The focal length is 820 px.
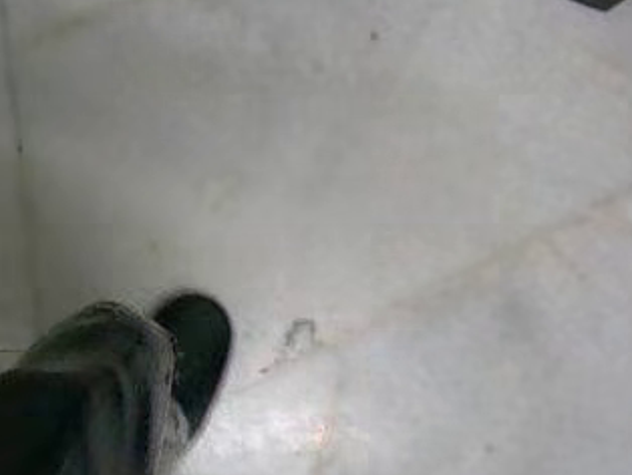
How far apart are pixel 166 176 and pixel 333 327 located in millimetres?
169

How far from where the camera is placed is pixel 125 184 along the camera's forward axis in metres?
0.624

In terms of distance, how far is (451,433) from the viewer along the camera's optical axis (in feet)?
2.133

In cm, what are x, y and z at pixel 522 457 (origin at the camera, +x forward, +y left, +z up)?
(66.1, -17.1, -18.3)

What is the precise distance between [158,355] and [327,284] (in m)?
0.536

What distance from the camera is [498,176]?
2.162 ft

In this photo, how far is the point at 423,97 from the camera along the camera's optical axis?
65.1 cm

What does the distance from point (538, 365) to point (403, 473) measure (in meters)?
0.143

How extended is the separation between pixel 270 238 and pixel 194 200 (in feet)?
0.208

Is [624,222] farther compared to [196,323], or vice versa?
[624,222]

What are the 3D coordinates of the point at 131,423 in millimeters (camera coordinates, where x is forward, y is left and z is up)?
(85, 19, -19)

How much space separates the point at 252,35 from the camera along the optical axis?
635mm

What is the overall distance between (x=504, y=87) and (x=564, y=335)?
20.8 centimetres

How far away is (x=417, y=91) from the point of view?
2.134 feet

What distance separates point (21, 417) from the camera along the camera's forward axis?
0.070 meters

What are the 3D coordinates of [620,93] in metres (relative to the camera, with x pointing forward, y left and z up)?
(0.677, -0.252, 0.118)

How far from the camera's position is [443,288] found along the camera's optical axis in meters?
0.651

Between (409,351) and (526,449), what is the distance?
13.3cm

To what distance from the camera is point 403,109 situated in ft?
2.128
